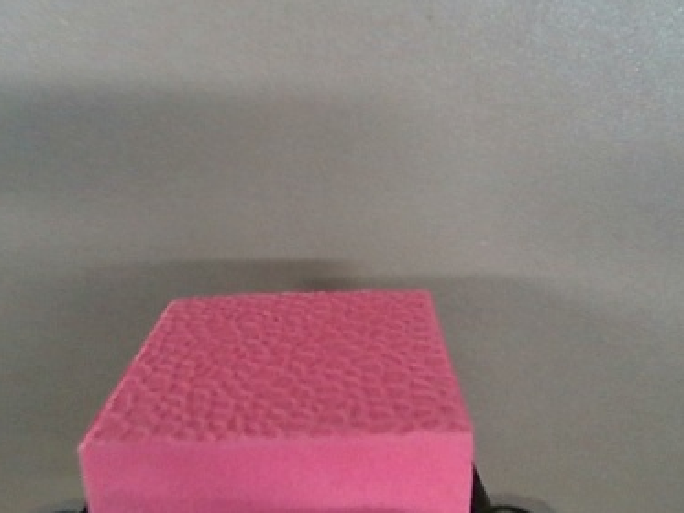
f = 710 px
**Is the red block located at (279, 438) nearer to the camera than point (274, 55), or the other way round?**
the red block located at (279, 438)

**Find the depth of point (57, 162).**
Maybe 20.2 cm.

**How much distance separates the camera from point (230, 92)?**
Depth: 19.4 cm.

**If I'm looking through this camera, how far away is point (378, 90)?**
19.3 cm or so.

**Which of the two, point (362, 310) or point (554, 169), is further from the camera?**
Point (554, 169) lies farther out.

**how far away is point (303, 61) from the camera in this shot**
It's 19.2 cm away.

